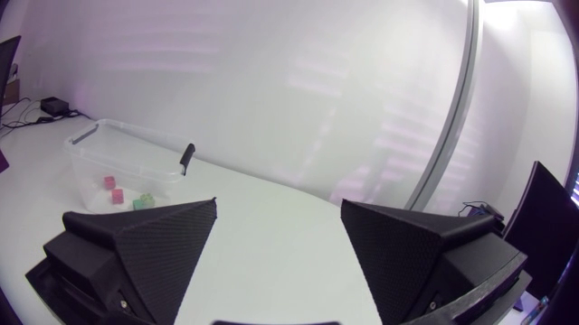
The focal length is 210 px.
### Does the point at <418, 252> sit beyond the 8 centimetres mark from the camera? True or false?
false

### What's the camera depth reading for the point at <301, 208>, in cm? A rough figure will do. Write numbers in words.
sixty-eight centimetres

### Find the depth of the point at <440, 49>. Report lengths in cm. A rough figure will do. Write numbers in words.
sixty-two centimetres

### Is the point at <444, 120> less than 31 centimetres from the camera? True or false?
false

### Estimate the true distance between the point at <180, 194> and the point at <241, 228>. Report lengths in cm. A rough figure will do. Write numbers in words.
twenty centimetres

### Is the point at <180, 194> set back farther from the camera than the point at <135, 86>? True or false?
false

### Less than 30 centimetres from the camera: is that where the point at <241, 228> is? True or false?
false

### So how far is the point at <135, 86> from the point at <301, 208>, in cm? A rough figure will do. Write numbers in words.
eighty-three centimetres

